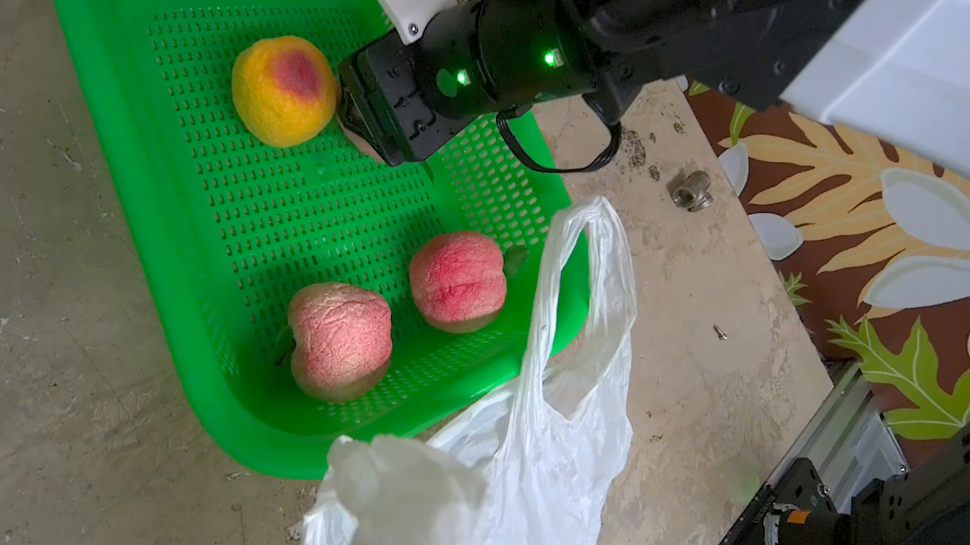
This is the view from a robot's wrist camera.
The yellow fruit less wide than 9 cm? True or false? True
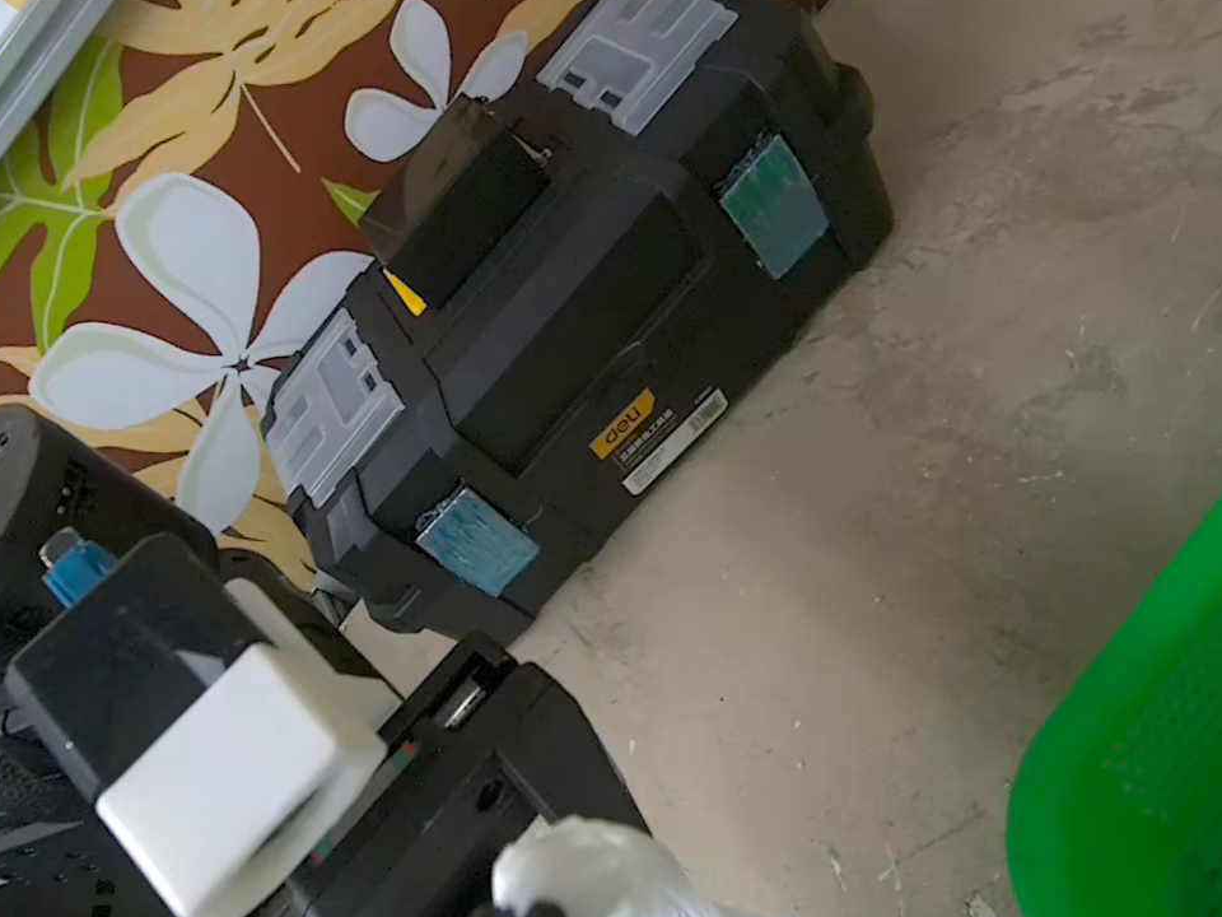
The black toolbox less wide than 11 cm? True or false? False
